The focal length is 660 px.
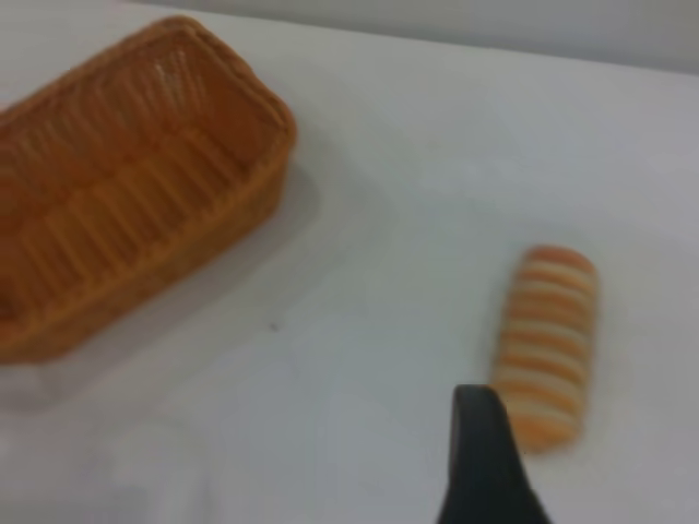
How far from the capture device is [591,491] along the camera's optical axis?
420 millimetres

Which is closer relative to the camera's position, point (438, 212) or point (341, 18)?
point (438, 212)

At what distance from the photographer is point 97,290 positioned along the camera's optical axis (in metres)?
0.441

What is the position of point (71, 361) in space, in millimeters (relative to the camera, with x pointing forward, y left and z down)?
(509, 207, 72)

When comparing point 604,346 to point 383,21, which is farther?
point 383,21

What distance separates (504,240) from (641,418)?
0.527ft

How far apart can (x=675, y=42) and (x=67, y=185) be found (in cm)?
53.7

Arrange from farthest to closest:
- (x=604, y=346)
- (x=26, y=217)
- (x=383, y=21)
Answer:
(x=383, y=21) > (x=26, y=217) > (x=604, y=346)

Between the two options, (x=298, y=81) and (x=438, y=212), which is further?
(x=298, y=81)

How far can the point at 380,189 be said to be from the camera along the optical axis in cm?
55.8

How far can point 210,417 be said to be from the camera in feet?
1.553

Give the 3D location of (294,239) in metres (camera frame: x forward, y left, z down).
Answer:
(0.543, 0.040, -0.023)

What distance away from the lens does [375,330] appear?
49.2 centimetres

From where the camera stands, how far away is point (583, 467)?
428 mm

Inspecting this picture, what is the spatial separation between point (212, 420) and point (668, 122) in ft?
1.444

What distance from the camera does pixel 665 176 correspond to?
53.3 centimetres

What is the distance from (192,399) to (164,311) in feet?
0.258

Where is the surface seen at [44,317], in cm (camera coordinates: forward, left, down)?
(43.1, 19.2, 3.2)

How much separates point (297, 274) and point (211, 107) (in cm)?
17.1

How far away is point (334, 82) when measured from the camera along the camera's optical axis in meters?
0.632

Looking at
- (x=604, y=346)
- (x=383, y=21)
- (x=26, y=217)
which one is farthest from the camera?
(x=383, y=21)

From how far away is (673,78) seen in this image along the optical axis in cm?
58.7

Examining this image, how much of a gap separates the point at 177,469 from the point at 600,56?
20.09 inches
